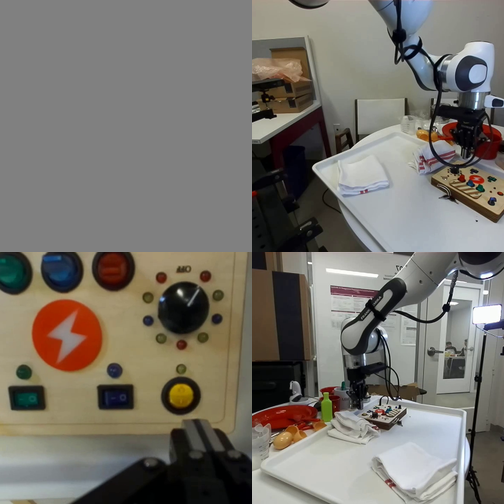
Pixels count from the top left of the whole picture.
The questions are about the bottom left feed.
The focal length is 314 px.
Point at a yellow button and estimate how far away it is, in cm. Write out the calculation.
Position in the image: (181, 395)
Edge pixels: (168, 396), (193, 396)
Size in the image = 193 - 168 = 25 px
Real size ≈ 1.4 cm
Distance from the camera = focal length × real size / size in the image = 314 × 1.4 / 25 = 17.6 cm
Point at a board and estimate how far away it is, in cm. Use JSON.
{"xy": [67, 385], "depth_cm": 18.6}
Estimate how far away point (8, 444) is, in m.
0.23
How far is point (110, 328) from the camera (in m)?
0.17
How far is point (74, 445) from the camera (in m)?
0.22
